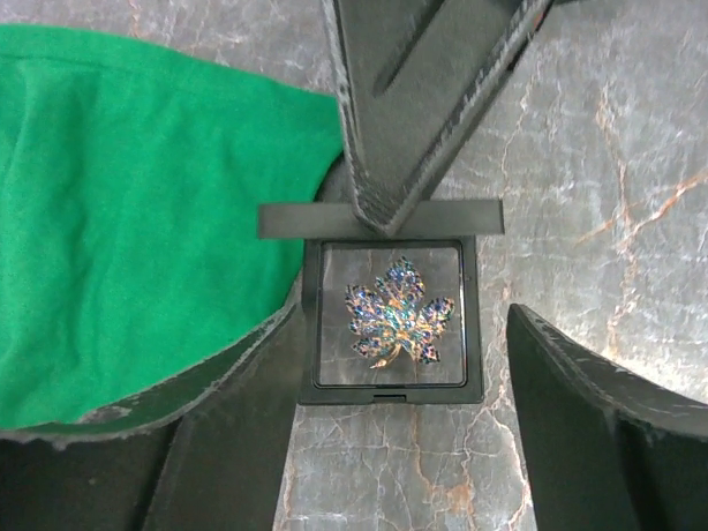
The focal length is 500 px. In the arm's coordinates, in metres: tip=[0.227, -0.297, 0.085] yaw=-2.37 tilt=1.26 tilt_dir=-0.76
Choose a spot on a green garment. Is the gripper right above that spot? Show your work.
Green garment: at (90, 208)
Where the gripper would land: (426, 358)
Offset right in the picture ≈ -0.167 m
Offset up in the picture ≈ 0.076 m
Picture right, in the arm's axes = (cos(yaw), sin(yaw)) = (cos(-2.37), sin(-2.37)) = (-0.717, -0.697)
Picture up, in the arm's axes = (-sin(yaw), cos(yaw)) = (0.697, -0.717)
Move = offset right · picture right + offset up · picture up = -0.167 · (-0.717, -0.697) + 0.076 · (0.697, -0.717) = (0.173, 0.062) m
Goal = tip + move = (0.227, -0.297) + (0.173, 0.062) = (0.400, -0.235) m
Length of the move = √(0.173² + 0.062²) = 0.184 m
Lined up (within 0.02 m)? 0.184 ≥ 0.02, so no
